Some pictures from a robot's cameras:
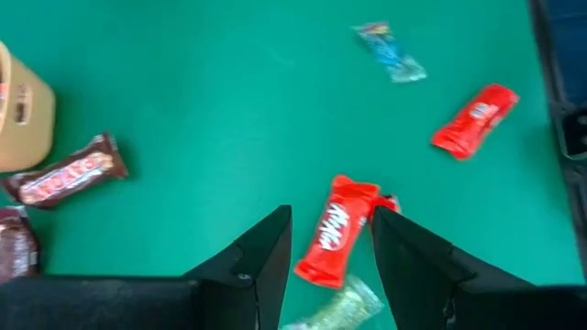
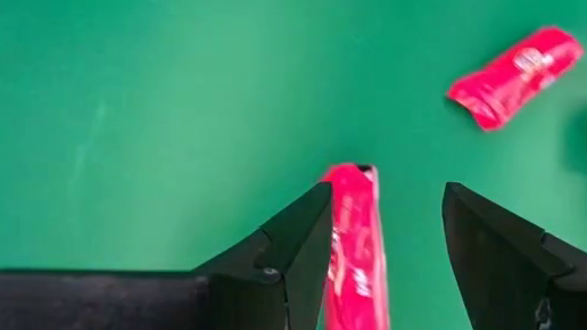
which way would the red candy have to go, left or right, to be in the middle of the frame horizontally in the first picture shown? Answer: left
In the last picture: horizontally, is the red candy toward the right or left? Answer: right
